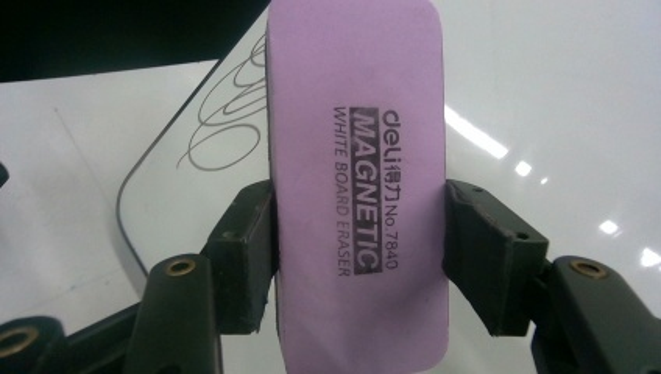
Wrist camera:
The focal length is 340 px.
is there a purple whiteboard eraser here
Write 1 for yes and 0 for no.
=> 1
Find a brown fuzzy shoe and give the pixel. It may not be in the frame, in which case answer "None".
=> None
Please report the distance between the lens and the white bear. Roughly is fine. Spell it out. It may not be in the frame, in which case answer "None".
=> None
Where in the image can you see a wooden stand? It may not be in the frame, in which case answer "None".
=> None
